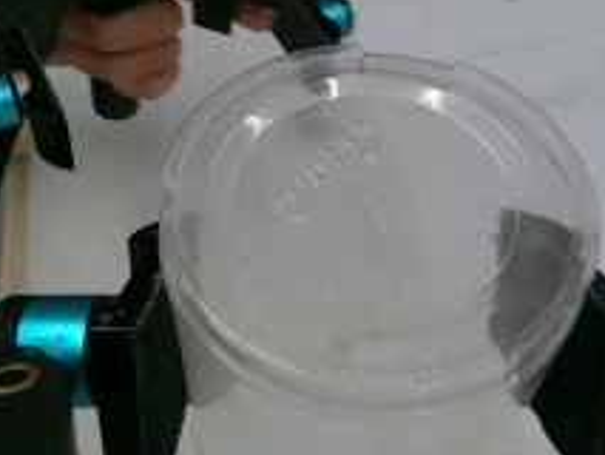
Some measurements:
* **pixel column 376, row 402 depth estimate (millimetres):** 70
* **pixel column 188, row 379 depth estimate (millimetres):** 91
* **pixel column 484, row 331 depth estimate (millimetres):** 75
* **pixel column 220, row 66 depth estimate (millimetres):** 417
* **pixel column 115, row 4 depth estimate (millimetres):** 247
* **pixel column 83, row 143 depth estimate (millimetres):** 372
